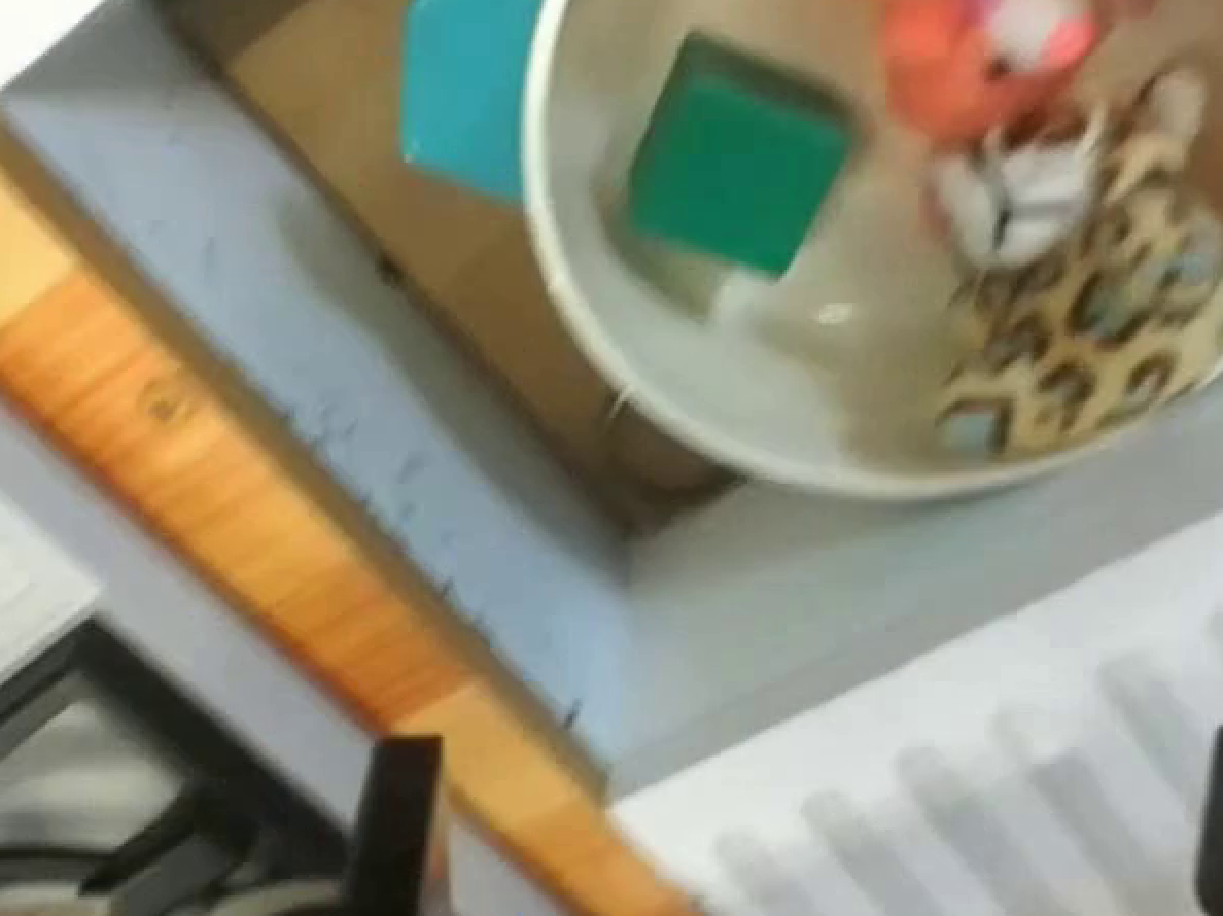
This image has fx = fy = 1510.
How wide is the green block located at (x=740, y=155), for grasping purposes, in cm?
Maybe 3.3 cm.
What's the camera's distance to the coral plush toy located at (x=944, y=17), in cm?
Approximately 24.4 cm.
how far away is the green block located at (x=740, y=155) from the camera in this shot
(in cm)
Roughly 25.7 cm from the viewpoint.
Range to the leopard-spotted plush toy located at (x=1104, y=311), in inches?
Around 9.6 in.
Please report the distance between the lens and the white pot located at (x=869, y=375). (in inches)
I'd estimate 10.6 in.
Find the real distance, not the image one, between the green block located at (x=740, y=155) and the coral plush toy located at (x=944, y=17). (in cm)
Roughly 3.9 cm.
